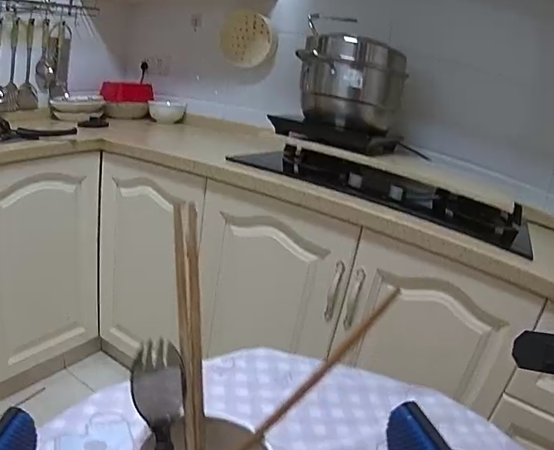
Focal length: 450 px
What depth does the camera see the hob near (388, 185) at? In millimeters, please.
985 millimeters.
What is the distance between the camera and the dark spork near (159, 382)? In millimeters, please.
228 millimeters.
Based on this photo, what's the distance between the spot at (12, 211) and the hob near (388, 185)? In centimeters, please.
94.8 centimeters.
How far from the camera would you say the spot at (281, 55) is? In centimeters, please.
154.4 centimeters.
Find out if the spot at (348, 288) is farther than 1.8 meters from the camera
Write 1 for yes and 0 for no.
0
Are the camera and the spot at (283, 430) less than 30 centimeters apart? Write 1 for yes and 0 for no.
0
